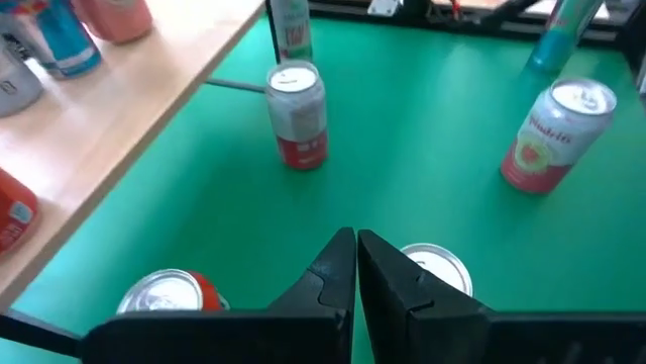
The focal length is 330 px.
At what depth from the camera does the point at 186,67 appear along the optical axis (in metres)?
0.322

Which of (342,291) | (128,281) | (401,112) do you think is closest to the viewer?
(342,291)

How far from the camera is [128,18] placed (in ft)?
1.105

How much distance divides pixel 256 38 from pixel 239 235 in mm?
422

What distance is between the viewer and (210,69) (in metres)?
0.332

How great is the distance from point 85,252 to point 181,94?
22.6cm

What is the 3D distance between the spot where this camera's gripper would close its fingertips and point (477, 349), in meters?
0.073

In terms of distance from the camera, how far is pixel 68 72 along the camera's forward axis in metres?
0.310

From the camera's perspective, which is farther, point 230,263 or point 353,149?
point 353,149

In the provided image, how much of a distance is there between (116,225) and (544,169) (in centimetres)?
49.2

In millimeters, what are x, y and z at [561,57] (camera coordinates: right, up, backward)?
(362, 196, -497)

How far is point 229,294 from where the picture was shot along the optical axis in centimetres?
33.3

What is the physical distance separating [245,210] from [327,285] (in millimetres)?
342

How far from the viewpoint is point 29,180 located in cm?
24.2

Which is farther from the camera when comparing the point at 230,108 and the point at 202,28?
the point at 230,108

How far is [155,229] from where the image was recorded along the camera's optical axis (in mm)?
385

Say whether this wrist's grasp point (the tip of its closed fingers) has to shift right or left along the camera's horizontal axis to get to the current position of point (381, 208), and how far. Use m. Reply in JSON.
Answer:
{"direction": "right", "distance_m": 0.055}

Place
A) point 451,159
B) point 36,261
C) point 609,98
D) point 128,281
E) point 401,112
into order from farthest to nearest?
point 401,112
point 451,159
point 128,281
point 609,98
point 36,261

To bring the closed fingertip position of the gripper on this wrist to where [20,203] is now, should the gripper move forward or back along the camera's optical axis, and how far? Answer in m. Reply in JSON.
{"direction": "forward", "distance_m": 0.095}

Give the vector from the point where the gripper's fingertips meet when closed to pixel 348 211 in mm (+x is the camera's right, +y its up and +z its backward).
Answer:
(17, -12, -276)

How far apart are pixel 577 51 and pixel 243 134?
0.580 meters

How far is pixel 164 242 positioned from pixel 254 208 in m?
0.109

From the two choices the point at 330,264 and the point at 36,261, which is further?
the point at 36,261

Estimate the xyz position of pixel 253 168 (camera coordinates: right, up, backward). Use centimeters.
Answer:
(-9.5, 2.2, -43.4)

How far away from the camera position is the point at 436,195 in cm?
39.2

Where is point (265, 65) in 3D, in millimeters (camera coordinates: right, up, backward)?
(-105, 210, -574)

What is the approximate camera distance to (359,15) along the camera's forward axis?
0.639 meters
